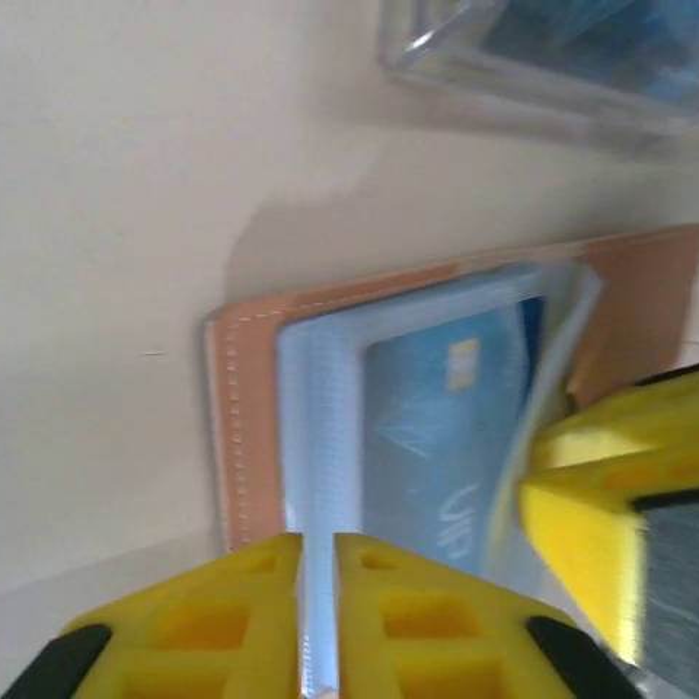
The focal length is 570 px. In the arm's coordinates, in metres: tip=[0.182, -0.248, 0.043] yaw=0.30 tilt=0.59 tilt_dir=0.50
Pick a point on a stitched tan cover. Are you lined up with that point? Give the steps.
Stitched tan cover: at (243, 423)
Going straight down, the gripper lands at: (242, 484)
Error right in the image: about 0.001 m
Error up in the image: about 0.013 m
Image right, in the arm's axes = (cos(yaw), sin(yaw)) = (cos(0.30), sin(0.30)) = (0.955, 0.296)
Image up, in the arm's axes = (-sin(yaw), cos(yaw)) = (-0.296, 0.955)
Move = error right * image right + error up * image up = 0.001 * (0.955, 0.296) + 0.013 * (-0.296, 0.955) = (-0.003, 0.013) m
New position = tip + move = (0.182, -0.248) + (-0.003, 0.013) = (0.179, -0.235) m
Length of the move = sqrt((-0.003)^2 + 0.013^2) = 0.013 m
Lined up (within 0.02 m)? 0.013 < 0.02, so yes
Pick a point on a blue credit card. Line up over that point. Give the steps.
Blue credit card: at (441, 437)
Going straight down, the gripper lands at: (242, 484)
Error right in the image: about 0.042 m
Error up in the image: about 0.003 m
Image right, in the arm's axes = (cos(yaw), sin(yaw)) = (cos(0.30), sin(0.30)) = (0.955, 0.296)
Image up, in the arm's axes = (-sin(yaw), cos(yaw)) = (-0.296, 0.955)
Move = error right * image right + error up * image up = 0.042 * (0.955, 0.296) + 0.003 * (-0.296, 0.955) = (0.039, 0.015) m
New position = tip + move = (0.182, -0.248) + (0.039, 0.015) = (0.221, -0.233) m
Length of the move = sqrt(0.039^2 + 0.015^2) = 0.042 m
Lined up before moving (within 0.02 m)? 0.042 >= 0.02, so no
